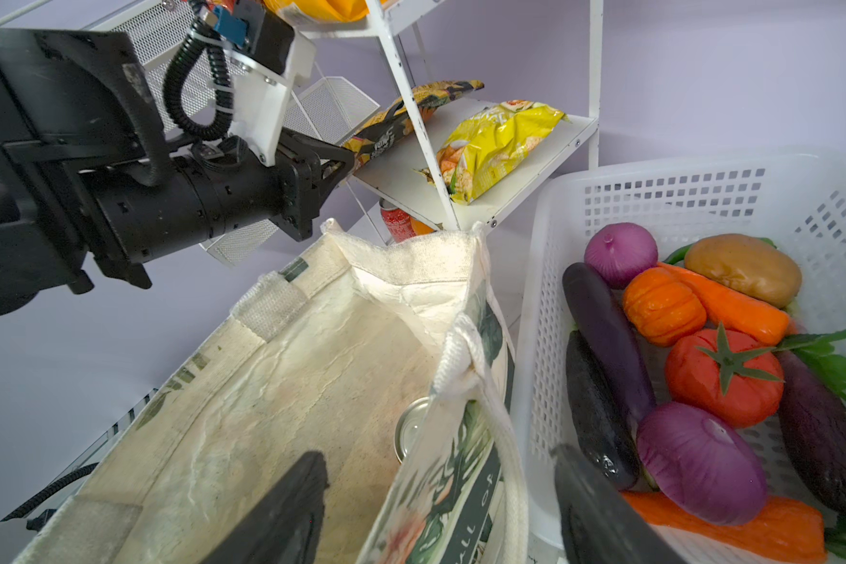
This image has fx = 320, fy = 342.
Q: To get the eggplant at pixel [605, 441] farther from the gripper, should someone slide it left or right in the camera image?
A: Right.
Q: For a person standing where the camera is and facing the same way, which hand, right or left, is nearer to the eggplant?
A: Right.
